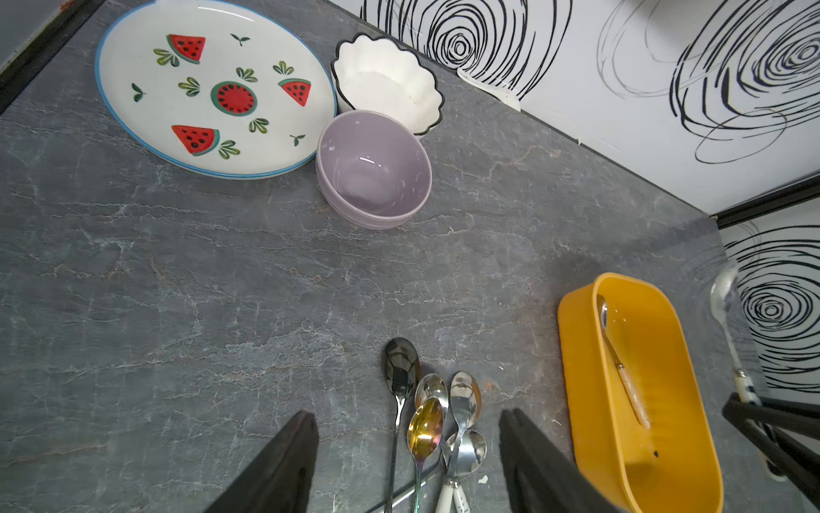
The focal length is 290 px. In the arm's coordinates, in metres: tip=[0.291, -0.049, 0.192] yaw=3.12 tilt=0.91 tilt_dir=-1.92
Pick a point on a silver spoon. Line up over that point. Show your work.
Silver spoon: at (465, 394)
Spot straight below the gripper: (325, 396)
Error right in the picture ≈ 0.146 m
Error up in the picture ≈ -0.001 m
Picture right, in the arm's axes = (cos(yaw), sin(yaw)) = (cos(3.12), sin(3.12)) = (-1.000, 0.022)
Picture up, in the arm's axes = (-sin(yaw), cos(yaw)) = (-0.022, -1.000)
Move = error right · picture right + error up · picture up = 0.146 · (-1.000, 0.022) + (-0.001) · (-0.022, -1.000) = (-0.146, 0.004) m
New position = tip + move = (0.291, -0.049) + (-0.146, 0.004) = (0.145, -0.045) m
Length of the move = √((-0.146)² + 0.004²) = 0.146 m
Lined up to begin with (within 0.02 m)? 0.146 ≥ 0.02, so no
